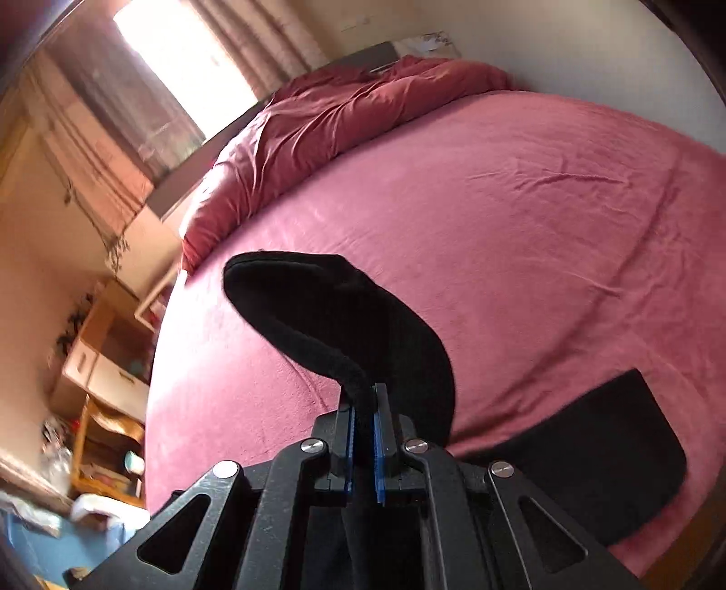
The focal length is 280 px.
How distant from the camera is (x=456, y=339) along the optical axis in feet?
0.98

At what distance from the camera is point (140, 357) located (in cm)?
162.3

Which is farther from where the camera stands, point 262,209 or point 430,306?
point 262,209

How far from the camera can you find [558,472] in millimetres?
169

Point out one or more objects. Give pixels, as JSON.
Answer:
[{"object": "black pant leg", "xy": [345, 327]}]

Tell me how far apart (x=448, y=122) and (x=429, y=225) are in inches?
22.61

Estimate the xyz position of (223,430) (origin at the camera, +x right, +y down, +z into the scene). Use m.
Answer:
(-0.208, 0.174, 0.366)

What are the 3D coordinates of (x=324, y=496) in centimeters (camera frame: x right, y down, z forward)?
(-1.0, 4.9, 6.4)

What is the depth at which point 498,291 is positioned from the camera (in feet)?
1.02

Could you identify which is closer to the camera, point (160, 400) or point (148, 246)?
point (160, 400)

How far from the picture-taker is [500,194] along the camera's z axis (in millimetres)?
409

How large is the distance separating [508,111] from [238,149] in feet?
3.16

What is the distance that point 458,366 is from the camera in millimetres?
281

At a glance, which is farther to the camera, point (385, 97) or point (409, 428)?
point (385, 97)

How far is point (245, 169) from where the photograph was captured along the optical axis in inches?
33.75

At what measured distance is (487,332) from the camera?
28.8cm

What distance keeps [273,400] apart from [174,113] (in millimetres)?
1894

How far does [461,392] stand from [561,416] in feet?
0.35
